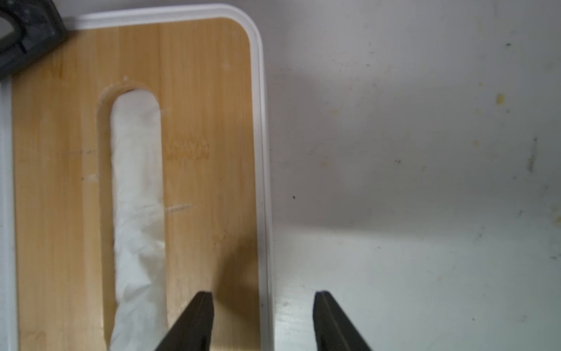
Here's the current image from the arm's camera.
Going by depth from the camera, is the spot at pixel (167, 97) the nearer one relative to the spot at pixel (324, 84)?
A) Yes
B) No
A)
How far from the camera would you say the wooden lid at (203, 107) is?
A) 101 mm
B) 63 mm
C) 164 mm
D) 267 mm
A)
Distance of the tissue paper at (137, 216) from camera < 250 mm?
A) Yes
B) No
A)
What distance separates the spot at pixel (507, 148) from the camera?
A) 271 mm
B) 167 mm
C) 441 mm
B)
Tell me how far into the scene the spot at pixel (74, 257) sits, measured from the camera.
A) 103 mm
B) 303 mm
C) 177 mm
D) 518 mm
A)
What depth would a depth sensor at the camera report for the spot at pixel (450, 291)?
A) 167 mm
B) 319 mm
A)
